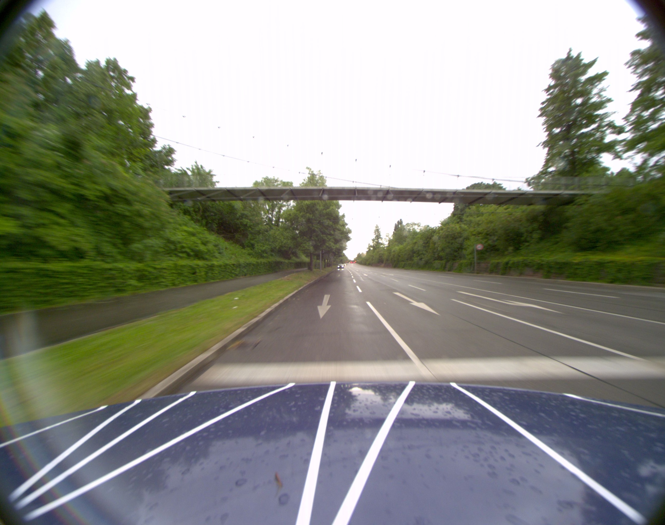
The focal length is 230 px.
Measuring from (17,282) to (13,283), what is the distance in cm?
7

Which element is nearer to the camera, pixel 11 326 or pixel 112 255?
pixel 11 326

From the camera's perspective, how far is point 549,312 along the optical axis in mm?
7532

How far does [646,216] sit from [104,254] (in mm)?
27527

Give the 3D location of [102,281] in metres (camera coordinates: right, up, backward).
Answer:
(-8.25, -0.60, -8.31)

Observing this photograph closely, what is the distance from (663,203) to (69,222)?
93.1ft

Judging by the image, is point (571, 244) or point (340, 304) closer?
point (340, 304)

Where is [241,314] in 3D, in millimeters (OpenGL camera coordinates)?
(-2869, -1545, -7264)

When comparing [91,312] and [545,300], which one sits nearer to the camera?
[91,312]

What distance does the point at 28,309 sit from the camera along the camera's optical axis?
6.34m

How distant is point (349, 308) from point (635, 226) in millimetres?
17837

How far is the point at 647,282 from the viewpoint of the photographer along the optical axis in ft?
36.1

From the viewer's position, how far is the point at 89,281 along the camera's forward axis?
310 inches

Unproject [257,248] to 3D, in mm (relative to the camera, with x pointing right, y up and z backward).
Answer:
(-8139, 1764, -24889)

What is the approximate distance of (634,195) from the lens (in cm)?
1415

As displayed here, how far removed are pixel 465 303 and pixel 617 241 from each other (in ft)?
39.6

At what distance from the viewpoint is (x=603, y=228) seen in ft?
45.0

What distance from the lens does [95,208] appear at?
1074cm

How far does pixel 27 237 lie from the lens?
7.30 m

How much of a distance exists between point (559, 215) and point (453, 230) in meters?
9.74

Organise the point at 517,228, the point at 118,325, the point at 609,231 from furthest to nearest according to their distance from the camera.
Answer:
the point at 517,228 > the point at 609,231 > the point at 118,325

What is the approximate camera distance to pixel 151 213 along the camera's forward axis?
10.3 metres

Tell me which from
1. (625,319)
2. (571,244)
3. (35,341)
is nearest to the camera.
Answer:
(35,341)
